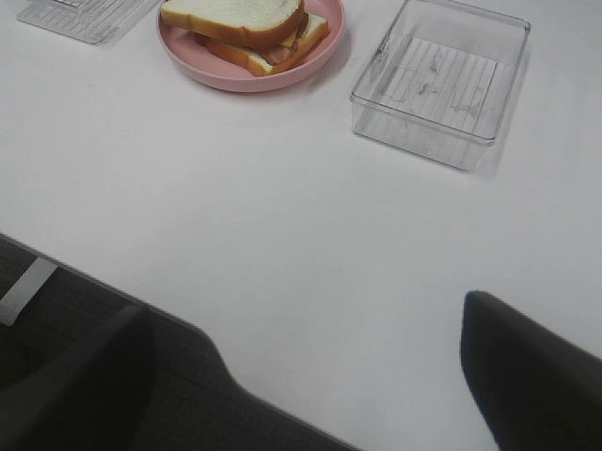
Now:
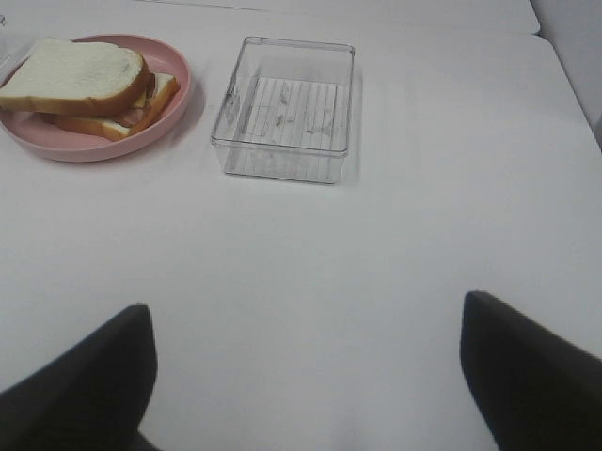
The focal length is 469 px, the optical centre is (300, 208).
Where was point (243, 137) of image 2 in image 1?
[380, 99]
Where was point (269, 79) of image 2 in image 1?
[423, 41]
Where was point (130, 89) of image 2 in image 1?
[282, 26]
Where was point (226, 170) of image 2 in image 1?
[355, 130]
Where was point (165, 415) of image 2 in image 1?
[246, 352]
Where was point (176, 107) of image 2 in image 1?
[322, 54]
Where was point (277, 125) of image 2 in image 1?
[420, 93]
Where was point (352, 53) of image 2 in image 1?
[527, 29]
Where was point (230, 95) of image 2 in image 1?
[380, 52]
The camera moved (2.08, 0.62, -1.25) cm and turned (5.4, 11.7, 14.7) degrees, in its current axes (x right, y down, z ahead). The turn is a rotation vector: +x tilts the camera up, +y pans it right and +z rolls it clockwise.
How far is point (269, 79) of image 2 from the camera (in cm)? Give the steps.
Same point in image 1: (423, 41)
Lens distortion: small
Corrected for the turn = (423, 41) rotated by (-5.4, -11.7, -14.7) degrees = (285, 80)
Disparity in x = 285 - 269 = 16 px
Pixels from centre = 285 - 300 = -15 px
Depth = (focal length * move right - pixels from centre * move ahead) / disparity = (469 * 2.08 - (-15) * (-1.25)) / 16 = (975.52 - 18.75) / 16 = 956.77 / 16 = 59.8 cm
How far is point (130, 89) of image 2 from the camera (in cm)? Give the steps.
Same point in image 1: (282, 26)
Lens distortion: small
Corrected for the turn = (282, 26) rotated by (-5.4, -11.7, -14.7) degrees = (146, 92)
Disparity in x = 146 - 130 = 16 px
Pixels from centre = 146 - 300 = -154 px
Depth = (focal length * move right - pixels from centre * move ahead) / disparity = (469 * 2.08 - (-154) * (-1.25)) / 16 = (975.52 - 192.5) / 16 = 783.02 / 16 = 48.9 cm
